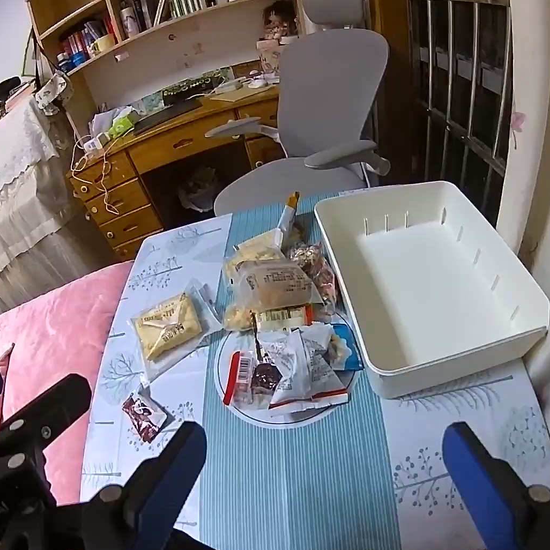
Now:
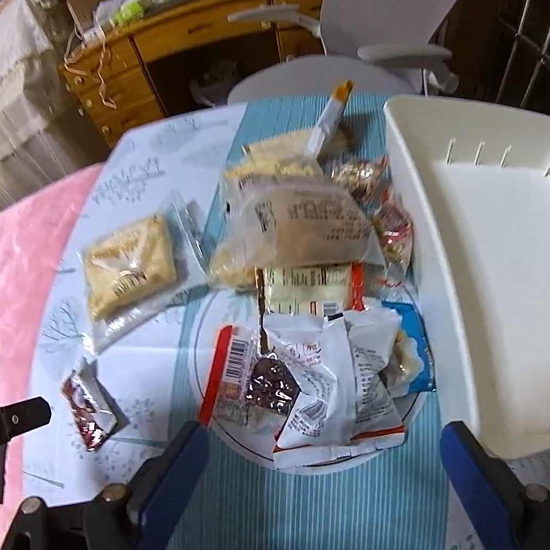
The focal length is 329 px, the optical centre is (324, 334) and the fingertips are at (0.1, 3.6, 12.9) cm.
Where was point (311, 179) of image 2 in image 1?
[277, 261]
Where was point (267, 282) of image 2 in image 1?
[257, 320]
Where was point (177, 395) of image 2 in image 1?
[208, 396]
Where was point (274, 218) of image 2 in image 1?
[257, 284]
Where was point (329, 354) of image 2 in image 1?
[291, 343]
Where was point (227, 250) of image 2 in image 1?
[233, 307]
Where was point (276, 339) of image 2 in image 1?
[263, 343]
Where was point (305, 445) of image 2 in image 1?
[287, 401]
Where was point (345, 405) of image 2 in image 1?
[301, 366]
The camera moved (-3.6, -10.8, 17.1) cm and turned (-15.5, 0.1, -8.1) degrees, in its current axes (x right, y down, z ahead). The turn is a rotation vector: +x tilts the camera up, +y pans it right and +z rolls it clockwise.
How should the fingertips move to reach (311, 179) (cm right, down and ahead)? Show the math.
In image 1: (277, 261)
Lens distortion: too large to triangulate
Depth by eye: about 24.7 cm
Right of the camera: about -1.0 cm
Down from the camera: about -12.6 cm
From the fingertips = (right, down, depth) - fingertips = (-1.0, -12.6, 24.7) - (0.1, 3.6, 12.9) = (-1.1, -16.2, 11.8) cm
Is that point where the fingertips would close? no
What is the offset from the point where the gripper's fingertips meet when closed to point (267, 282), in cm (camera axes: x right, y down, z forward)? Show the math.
In image 1: (257, 320)
Lens distortion: small
Corrected for the turn = (257, 320) rotated by (15.5, -0.1, 8.1) degrees = (262, 218)
Disparity in y = 218 - 282 = -64 px
Pixels from centre = 218 - 334 = -116 px
Depth = (focal length * move down - pixels from centre * move ahead) / disparity = (329 * (-10.8) - (-116) * 17.1) / (-64) = (-3553.2 - (-1983.6)) / (-64) = -1569.6 / (-64) = 24.5 cm
Right of the camera = (x - centre x) * depth / focal length = (267 - 324) * 24.5 / 329 = -4.2 cm
Down from the camera = (y - centre y) * depth / focal length = (282 - 334) * 24.5 / 329 = -3.9 cm
From the fingertips = (right, down, depth) - fingertips = (-4.2, -3.9, 24.5) - (0.1, 3.6, 12.9) = (-4.3, -7.5, 11.6) cm
Is that point where the fingertips would close? no
